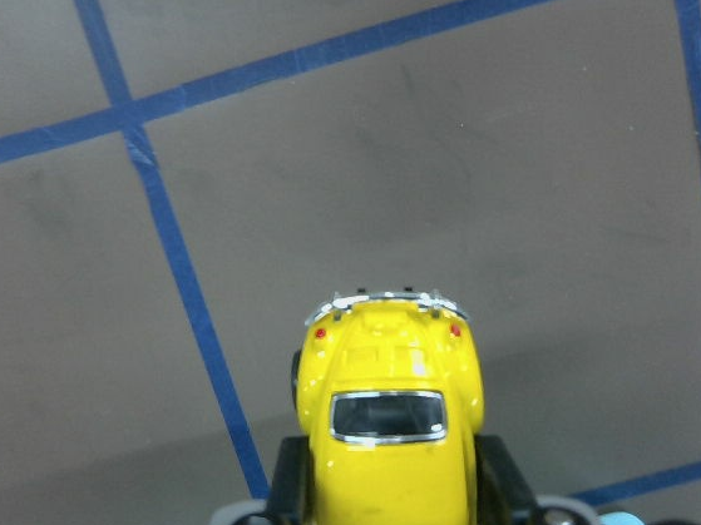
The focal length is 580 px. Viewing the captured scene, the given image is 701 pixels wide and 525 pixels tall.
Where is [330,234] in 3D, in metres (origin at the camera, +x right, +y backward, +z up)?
(-0.009, -0.262, 0.012)

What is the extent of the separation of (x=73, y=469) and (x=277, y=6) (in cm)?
24.0

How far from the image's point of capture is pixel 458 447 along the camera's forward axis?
5.38 inches

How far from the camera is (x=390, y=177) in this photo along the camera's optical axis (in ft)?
0.841

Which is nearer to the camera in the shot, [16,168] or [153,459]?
[16,168]

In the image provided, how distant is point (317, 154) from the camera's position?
0.834ft

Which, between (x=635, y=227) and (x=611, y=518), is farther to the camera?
(x=611, y=518)

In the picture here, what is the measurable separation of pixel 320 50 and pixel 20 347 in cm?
19.5

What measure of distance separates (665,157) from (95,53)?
0.814 feet

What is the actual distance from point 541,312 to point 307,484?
16.6cm

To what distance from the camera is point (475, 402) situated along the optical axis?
0.155 meters

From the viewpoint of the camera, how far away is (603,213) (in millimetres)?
259

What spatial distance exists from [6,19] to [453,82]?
7.46 inches

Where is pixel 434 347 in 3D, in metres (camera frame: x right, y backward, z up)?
(0.022, -0.154, -0.023)

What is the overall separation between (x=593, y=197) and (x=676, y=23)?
78mm

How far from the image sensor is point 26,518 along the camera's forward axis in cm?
29.5

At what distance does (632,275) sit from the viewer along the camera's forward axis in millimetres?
265

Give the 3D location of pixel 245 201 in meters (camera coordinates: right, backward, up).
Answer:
(-0.047, -0.259, 0.027)

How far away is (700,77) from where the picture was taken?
0.807ft

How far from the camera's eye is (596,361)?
275 millimetres

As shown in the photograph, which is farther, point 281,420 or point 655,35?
point 281,420
